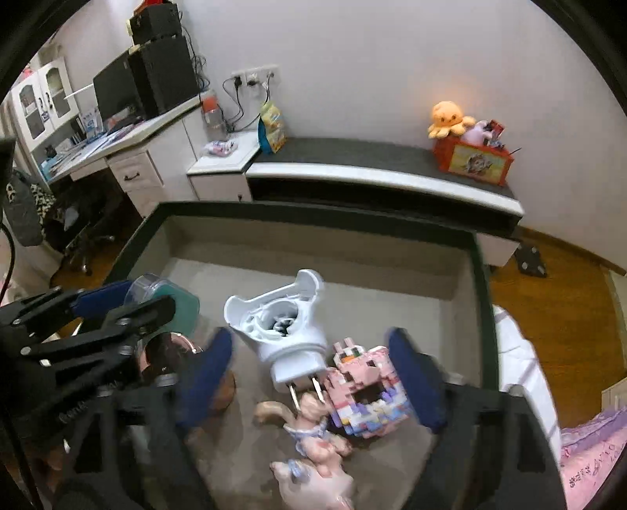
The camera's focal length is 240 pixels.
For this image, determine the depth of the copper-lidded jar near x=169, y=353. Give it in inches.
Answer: approximately 4.2 inches
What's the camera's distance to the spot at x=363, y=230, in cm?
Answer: approximately 16.5 centimeters
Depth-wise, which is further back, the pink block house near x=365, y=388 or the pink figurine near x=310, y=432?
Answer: the pink block house
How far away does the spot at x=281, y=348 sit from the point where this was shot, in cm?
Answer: approximately 10.8 centimeters
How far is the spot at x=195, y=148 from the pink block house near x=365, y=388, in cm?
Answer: approximately 115.1 centimeters
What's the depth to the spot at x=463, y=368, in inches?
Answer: approximately 4.6 inches
